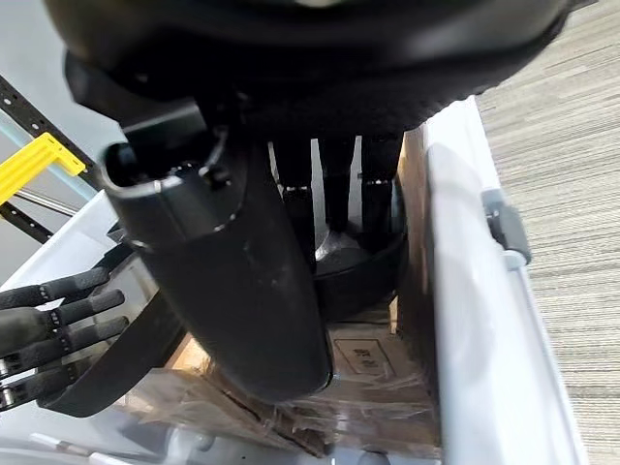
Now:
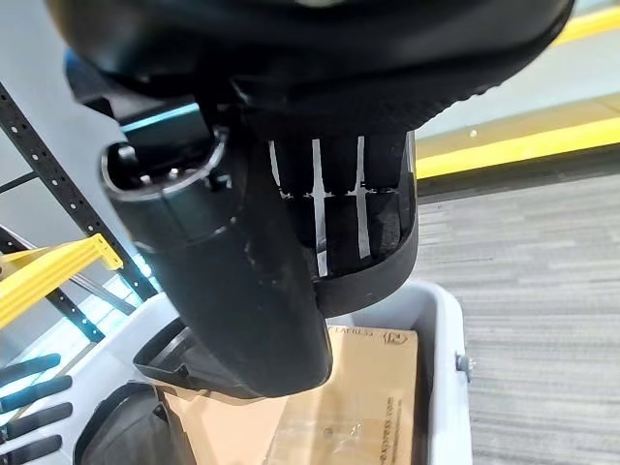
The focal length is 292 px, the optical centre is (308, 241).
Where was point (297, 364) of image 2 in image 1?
on the gripper
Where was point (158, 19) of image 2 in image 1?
on the gripper
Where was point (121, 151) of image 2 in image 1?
on the gripper
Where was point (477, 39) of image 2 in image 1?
on the gripper
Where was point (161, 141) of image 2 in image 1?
on the gripper
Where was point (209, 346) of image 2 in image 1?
on the gripper
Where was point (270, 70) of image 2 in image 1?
on the gripper
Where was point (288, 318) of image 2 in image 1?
on the gripper
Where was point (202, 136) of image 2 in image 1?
on the gripper
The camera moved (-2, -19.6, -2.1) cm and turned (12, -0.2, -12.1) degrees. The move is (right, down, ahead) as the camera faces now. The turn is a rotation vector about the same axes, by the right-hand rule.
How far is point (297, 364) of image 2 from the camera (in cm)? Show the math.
In image 1: it moves with the camera, so can't triangulate
Depth ≈ 8.1 cm
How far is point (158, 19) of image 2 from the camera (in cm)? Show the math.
In image 1: it moves with the camera, so can't triangulate
Depth ≈ 4.2 cm
